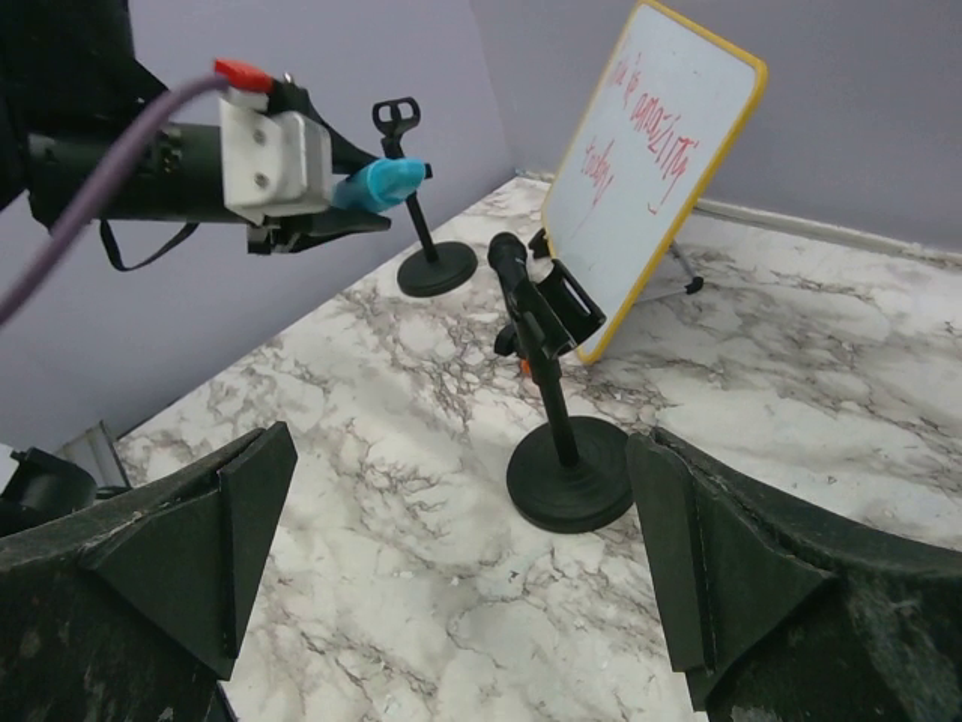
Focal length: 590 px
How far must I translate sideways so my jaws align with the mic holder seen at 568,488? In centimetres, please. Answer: right: 7.2cm
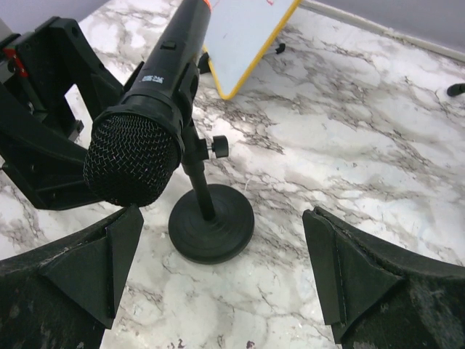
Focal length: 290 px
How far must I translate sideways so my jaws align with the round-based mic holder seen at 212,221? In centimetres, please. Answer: left: 2.2cm
